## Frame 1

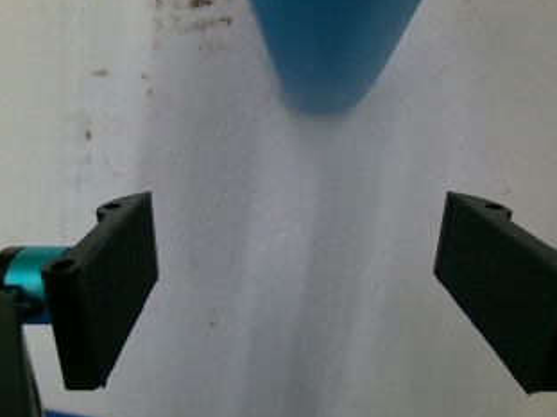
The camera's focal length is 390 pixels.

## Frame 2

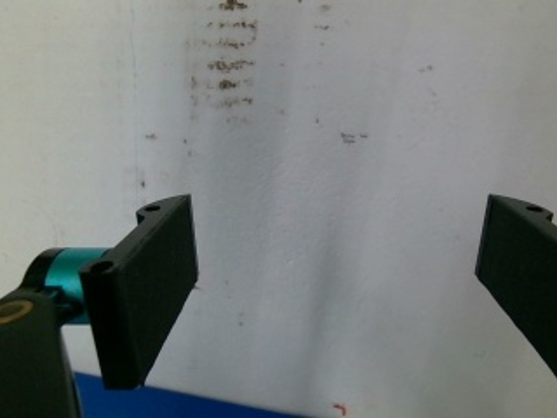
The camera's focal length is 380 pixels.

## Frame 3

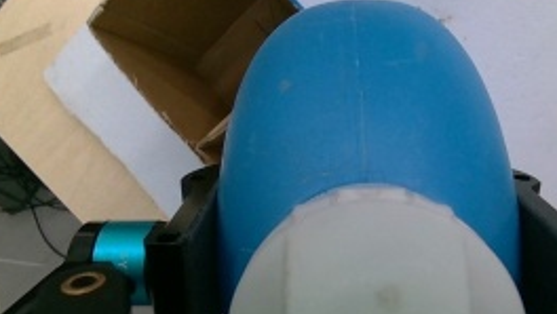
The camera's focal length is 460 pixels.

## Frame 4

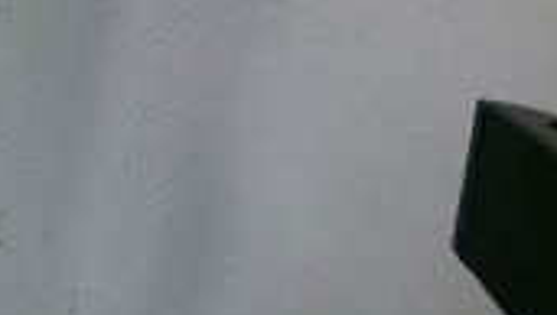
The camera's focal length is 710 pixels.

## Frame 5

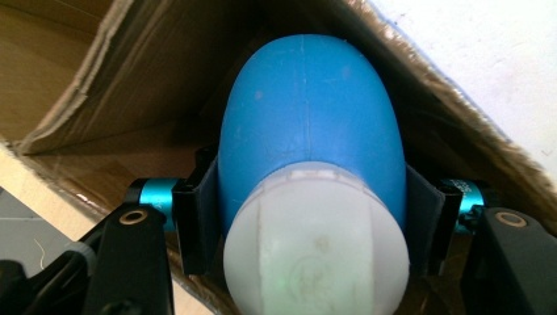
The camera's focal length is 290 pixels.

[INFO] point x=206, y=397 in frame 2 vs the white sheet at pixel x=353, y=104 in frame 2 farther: Point x=206, y=397 in frame 2.
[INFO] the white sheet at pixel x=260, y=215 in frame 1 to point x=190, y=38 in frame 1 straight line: 9.4 centimetres.
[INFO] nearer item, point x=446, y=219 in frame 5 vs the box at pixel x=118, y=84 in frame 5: Point x=446, y=219 in frame 5.
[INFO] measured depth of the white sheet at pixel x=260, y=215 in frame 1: 19.2 centimetres.
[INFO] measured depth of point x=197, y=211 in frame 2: 25.6 centimetres.
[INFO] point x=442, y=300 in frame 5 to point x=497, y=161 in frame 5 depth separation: 4.1 centimetres.
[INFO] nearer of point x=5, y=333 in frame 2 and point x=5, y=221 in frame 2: Point x=5, y=333 in frame 2.
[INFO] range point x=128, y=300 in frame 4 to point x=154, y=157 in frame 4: 5.8 centimetres.
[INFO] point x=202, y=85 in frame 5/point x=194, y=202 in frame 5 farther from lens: Point x=202, y=85 in frame 5.
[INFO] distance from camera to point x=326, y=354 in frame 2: 26.0 centimetres.
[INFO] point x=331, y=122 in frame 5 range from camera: 7.8 centimetres.
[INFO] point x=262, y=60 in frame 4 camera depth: 25.1 centimetres.
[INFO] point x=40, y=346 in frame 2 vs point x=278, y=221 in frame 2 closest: Point x=40, y=346 in frame 2.
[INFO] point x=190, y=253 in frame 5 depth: 7.9 centimetres.
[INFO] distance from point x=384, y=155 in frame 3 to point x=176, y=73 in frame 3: 30.7 centimetres.
